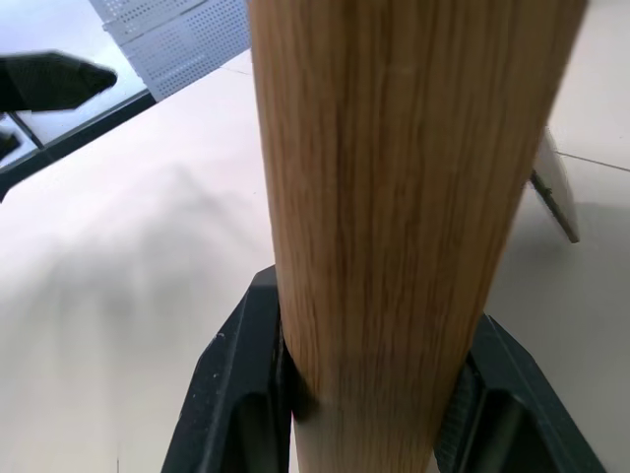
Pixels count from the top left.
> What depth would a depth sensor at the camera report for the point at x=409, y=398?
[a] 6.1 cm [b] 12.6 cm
a
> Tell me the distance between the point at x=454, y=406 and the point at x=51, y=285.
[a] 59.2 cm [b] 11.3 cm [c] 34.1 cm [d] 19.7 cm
c
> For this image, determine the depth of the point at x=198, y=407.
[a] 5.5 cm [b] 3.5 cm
a
